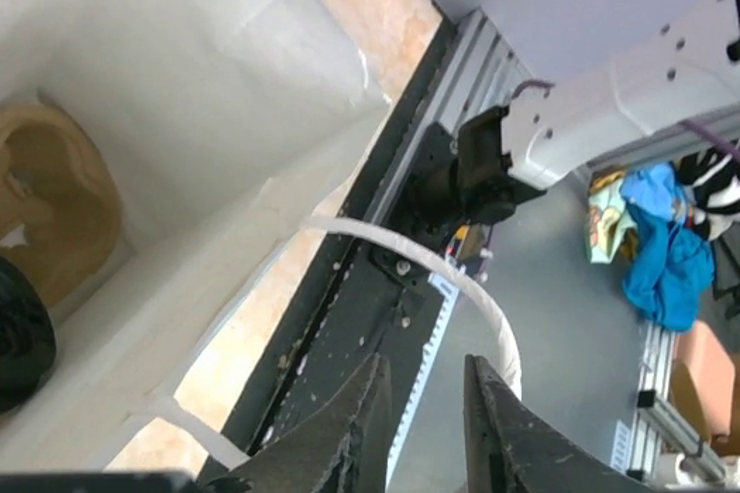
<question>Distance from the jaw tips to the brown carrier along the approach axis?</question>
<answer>around 7.5 inches</answer>
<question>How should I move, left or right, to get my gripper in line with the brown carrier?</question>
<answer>left</answer>
